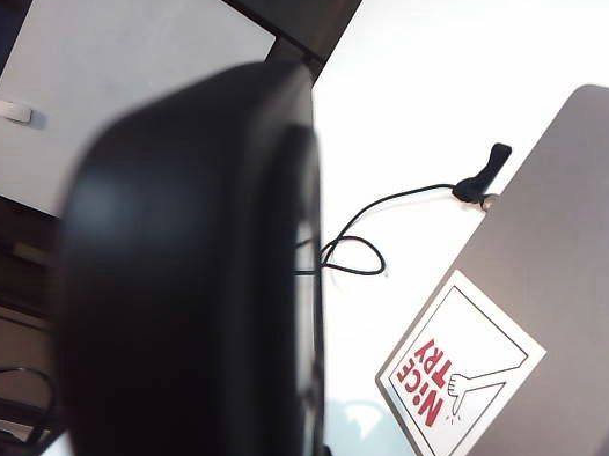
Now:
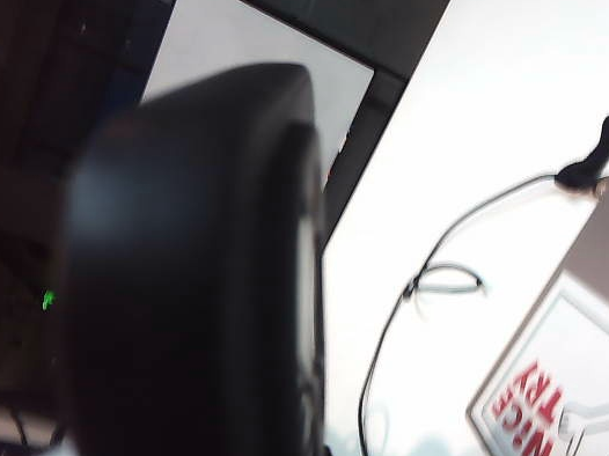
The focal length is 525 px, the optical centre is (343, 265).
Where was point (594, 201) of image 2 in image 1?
[482, 213]
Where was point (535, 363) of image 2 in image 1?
[432, 341]
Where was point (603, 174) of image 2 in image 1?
[489, 191]
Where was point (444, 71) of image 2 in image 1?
[357, 65]
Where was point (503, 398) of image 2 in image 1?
[406, 367]
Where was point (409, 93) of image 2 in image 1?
[324, 76]
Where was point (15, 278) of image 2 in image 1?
out of view
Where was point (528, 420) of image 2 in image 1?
[425, 384]
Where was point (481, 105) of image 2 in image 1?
[391, 108]
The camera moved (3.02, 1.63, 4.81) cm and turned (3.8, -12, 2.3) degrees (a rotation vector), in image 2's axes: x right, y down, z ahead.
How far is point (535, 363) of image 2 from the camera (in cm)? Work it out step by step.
In image 1: (432, 341)
Lens distortion: small
Without the rotation = (432, 341) rotated by (-3.8, 12, -2.3) degrees = (557, 377)
Parallax in x = 557 - 535 = 22 px
Pixels from centre = 557 - 343 = 214 px
Depth = (focal length × move right - pixels from centre × move ahead) / parallax = (525 × 3.02 - 214 × 4.81) / 22 = (1585.5 - 1029.34) / 22 = 556.16 / 22 = 25.3 cm
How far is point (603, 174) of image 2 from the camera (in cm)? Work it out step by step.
In image 1: (489, 191)
Lens distortion: small
Without the rotation = (489, 191) rotated by (-3.8, 12, -2.3) degrees = (612, 213)
Parallax in y = 213 - 174 = 39 px
Pixels from centre = 213 - 265 = -52 px
Depth = (focal length × move down - pixels from centre × move ahead) / parallax = (525 × 1.63 - (-52) × 4.81) / 39 = (855.75 - (-250.12)) / 39 = 1105.87 / 39 = 28.4 cm
